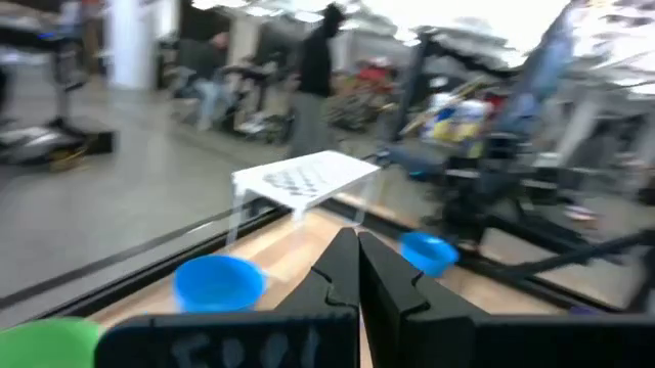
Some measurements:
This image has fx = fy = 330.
In standard image coordinates, is the x value of the sky-blue round plastic mini bowl at pixel (219, 281) greater than half the image width? -> no
Left or right: which direction should I push the sky-blue round plastic mini bowl at pixel (219, 281) to widen its gap from the photo's centre line? -> left
